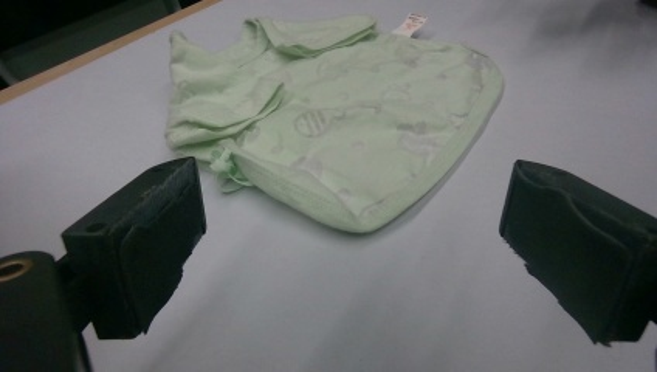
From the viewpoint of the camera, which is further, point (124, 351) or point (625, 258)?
point (124, 351)

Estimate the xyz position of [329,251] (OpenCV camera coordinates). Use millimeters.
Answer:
(0, 31, 158)

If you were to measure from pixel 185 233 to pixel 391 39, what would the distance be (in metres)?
0.26

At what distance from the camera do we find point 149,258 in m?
0.07

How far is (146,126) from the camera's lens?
252 mm

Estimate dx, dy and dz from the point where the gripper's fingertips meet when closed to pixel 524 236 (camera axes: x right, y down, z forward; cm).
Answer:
(4.0, 1.1, -2.7)

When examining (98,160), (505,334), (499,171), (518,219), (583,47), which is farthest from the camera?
(583,47)

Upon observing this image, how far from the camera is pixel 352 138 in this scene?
0.21 meters

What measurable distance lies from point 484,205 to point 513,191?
85 millimetres

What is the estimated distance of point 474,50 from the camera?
263 mm

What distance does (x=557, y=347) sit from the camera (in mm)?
119

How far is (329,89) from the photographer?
9.82 inches

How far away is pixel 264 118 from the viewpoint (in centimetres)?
23.3

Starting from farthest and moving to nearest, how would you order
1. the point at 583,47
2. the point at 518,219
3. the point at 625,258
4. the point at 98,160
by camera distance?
1. the point at 583,47
2. the point at 98,160
3. the point at 518,219
4. the point at 625,258

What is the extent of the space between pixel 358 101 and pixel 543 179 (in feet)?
0.55

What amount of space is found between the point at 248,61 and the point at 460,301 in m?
0.27

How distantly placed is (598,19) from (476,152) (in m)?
0.21

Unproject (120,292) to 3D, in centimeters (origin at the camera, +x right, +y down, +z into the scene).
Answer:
(-3.9, 2.0, 6.2)

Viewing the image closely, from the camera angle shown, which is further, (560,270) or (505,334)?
(505,334)

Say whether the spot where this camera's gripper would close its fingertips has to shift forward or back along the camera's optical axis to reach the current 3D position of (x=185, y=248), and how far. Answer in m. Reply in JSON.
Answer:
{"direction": "back", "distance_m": 0.028}

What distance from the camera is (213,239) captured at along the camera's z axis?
6.71 inches

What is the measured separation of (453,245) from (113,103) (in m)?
0.29

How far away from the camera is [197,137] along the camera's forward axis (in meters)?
0.20

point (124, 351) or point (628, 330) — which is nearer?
point (628, 330)

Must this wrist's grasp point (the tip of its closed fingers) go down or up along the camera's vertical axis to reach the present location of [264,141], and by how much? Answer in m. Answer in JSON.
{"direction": "up", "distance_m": 0.030}

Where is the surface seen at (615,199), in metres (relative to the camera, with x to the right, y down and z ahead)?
(0.061, 0.003, 0.070)

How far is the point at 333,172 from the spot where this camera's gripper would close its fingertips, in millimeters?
82
